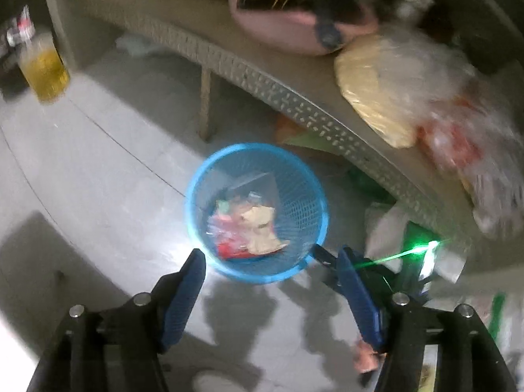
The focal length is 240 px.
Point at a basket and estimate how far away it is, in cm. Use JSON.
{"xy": [300, 223], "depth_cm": 49.9}
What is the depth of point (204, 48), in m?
0.329
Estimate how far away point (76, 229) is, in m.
0.474
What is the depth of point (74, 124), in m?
0.554
